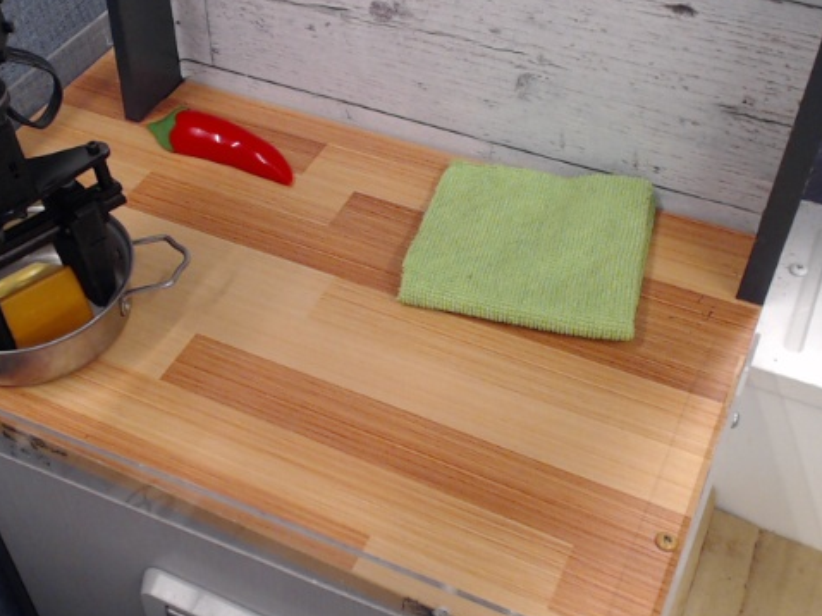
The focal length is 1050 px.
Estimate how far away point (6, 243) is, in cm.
43.0
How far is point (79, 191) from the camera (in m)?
0.442
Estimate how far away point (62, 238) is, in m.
0.463
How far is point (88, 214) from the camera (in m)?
0.439
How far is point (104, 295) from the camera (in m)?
0.465
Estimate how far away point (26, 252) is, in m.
0.438
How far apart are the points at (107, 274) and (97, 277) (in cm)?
0.5
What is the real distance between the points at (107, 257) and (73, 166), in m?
0.043
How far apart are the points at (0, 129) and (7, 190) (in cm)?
2.5
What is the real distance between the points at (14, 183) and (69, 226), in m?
0.033
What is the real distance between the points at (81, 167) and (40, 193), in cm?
2.2
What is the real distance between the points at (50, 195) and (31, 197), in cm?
3.2
